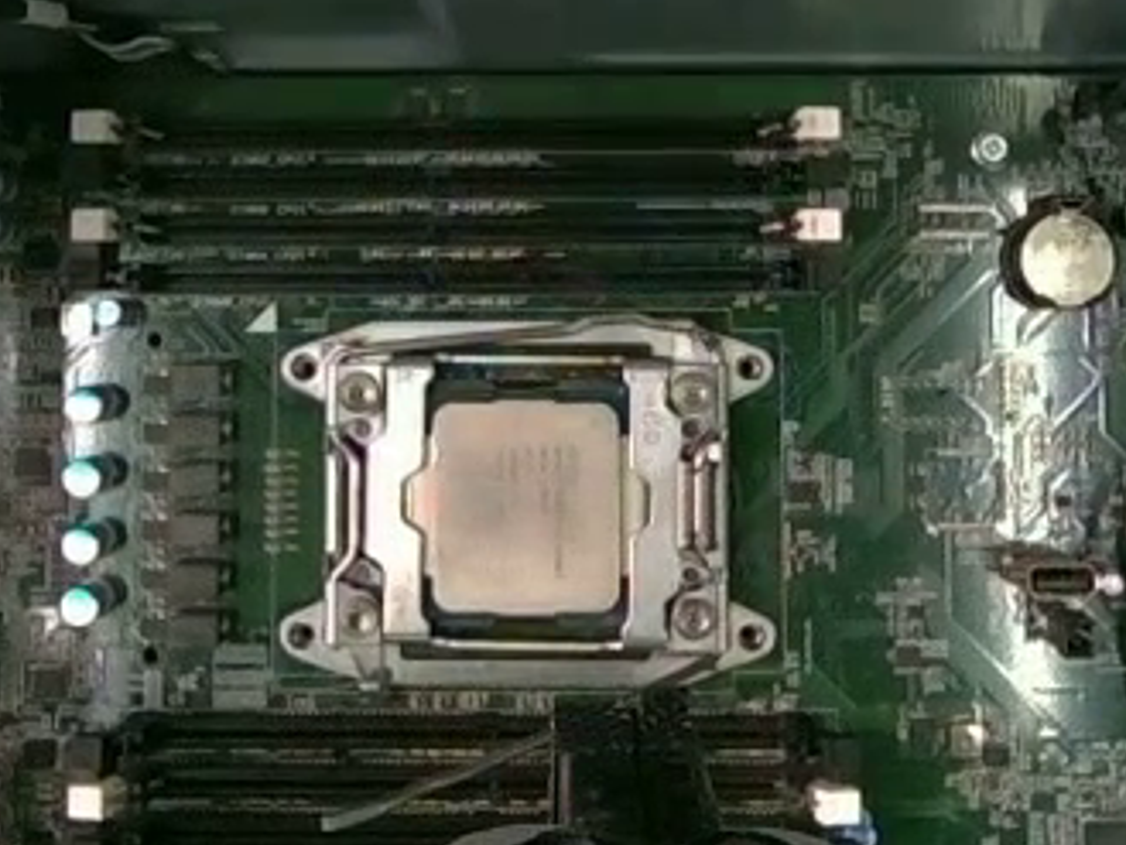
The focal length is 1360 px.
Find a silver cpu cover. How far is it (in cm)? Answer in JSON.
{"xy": [528, 473], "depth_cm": 27.8}
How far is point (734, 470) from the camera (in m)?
0.28
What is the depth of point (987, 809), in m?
0.28
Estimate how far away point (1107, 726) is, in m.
0.28
